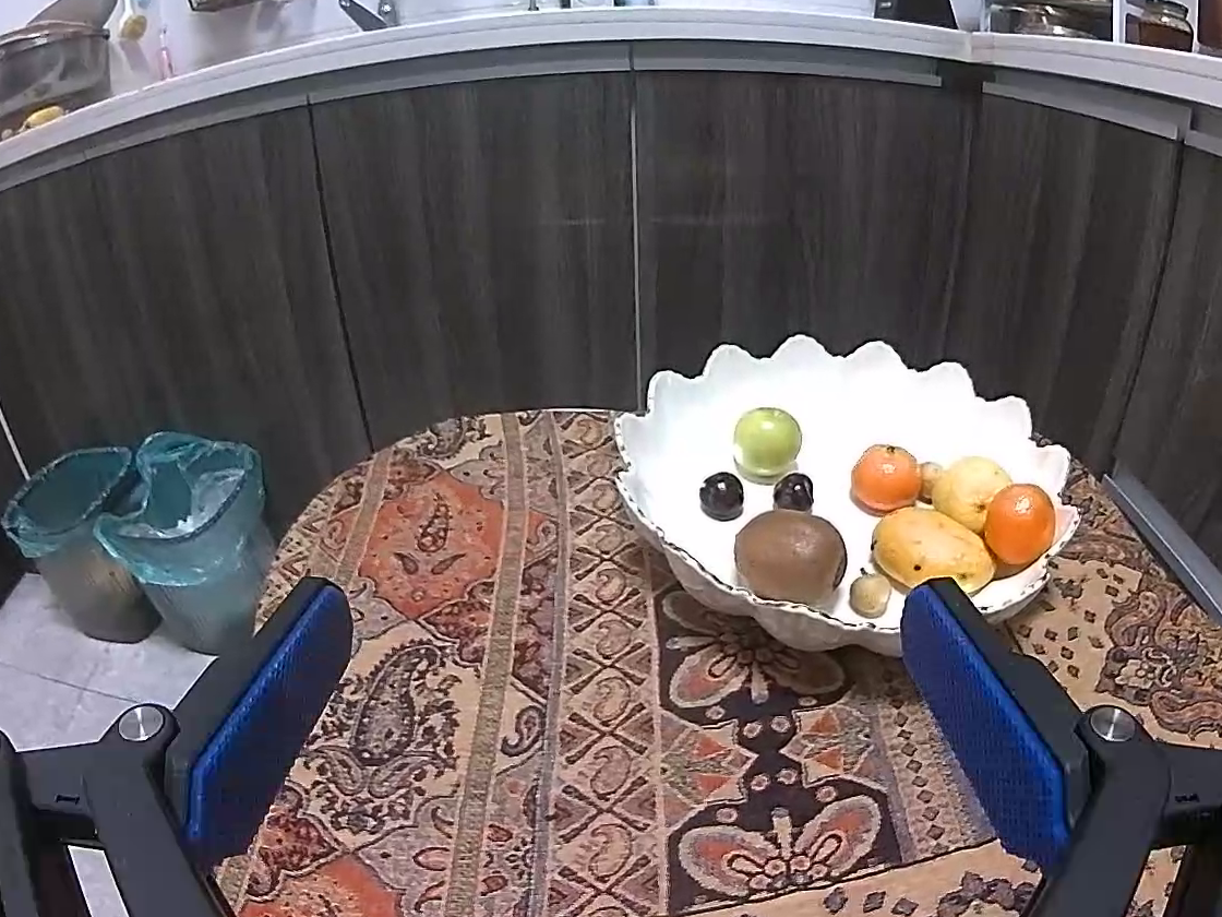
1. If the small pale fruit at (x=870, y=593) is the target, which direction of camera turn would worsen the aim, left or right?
Left
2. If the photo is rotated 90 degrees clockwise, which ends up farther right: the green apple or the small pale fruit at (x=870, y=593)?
The green apple
